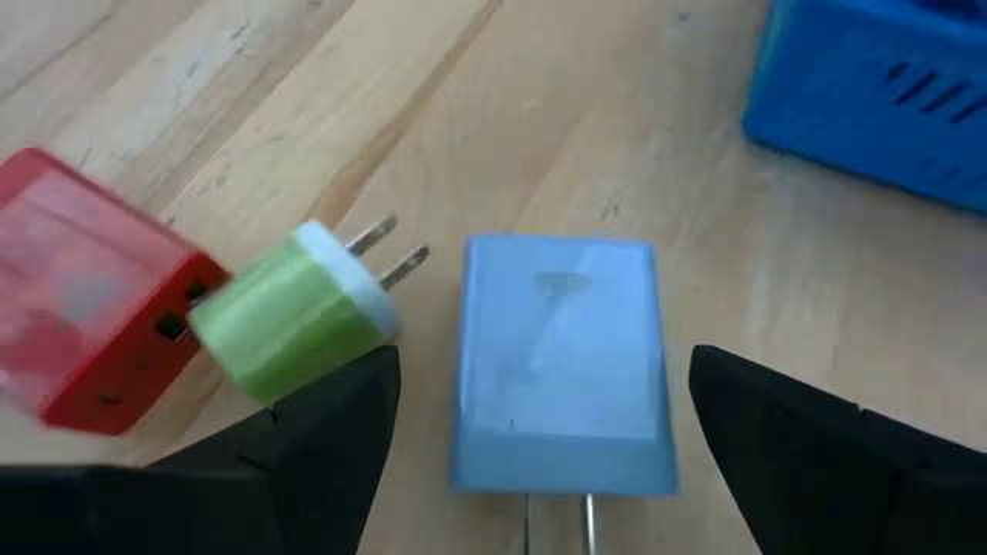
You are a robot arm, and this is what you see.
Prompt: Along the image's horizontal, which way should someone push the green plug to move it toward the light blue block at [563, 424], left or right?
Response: Right.

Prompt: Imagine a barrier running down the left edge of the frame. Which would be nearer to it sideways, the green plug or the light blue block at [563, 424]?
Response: The green plug.

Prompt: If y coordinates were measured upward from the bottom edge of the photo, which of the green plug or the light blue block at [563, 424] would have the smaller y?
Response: The light blue block.

